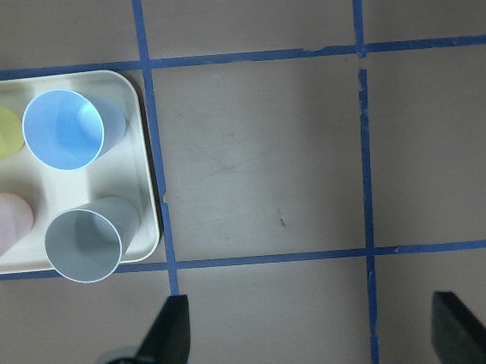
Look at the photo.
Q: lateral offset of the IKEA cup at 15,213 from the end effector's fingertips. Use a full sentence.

In the left-right direction, the IKEA cup at 15,213 is displaced from the claw by 294 millimetres to the left.

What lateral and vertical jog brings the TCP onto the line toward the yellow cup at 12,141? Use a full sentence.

The horizontal and vertical correction to target the yellow cup at 12,141 is 293 millimetres to the left and 49 millimetres up.

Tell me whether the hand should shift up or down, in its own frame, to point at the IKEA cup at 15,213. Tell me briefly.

Shift down.

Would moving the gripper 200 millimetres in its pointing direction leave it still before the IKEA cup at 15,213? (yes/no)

yes

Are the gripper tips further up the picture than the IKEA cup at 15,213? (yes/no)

No.

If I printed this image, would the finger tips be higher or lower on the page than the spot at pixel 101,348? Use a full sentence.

The finger tips are higher in the image.

